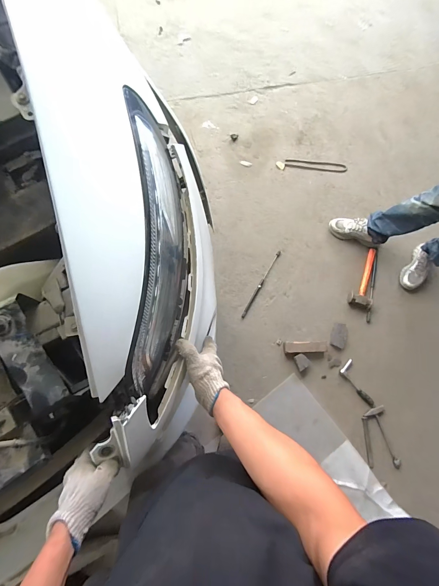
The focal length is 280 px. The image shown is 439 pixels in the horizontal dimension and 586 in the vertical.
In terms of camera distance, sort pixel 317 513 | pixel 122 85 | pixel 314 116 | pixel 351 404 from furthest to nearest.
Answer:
1. pixel 314 116
2. pixel 351 404
3. pixel 122 85
4. pixel 317 513

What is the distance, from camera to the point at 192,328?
0.528 m

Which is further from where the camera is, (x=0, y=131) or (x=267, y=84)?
(x=267, y=84)

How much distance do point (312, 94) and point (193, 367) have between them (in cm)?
190.6

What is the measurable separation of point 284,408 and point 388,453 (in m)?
0.488

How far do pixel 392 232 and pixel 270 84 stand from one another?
121.0 centimetres

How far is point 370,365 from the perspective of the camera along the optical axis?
1.320m

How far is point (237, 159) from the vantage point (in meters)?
1.585

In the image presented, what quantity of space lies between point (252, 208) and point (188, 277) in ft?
3.566

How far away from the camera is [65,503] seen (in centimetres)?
41.2

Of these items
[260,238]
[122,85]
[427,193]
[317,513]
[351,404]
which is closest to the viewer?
[317,513]

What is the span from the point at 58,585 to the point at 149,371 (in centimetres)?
28.1

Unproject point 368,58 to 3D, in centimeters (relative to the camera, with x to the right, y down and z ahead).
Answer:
(97.5, -153.3, 180.5)

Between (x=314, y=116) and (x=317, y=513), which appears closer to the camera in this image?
(x=317, y=513)

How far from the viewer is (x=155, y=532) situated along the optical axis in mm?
324

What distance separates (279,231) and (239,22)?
143.2 cm

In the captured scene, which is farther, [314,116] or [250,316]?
[314,116]

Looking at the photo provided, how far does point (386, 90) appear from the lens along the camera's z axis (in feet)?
5.675

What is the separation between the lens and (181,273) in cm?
52.8

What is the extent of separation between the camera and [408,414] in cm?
120.0

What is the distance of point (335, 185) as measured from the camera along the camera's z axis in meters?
1.527

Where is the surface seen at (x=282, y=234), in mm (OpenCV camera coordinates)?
(336, -313, 1480)

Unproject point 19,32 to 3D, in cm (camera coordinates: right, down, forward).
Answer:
(-30.8, -40.1, 42.6)
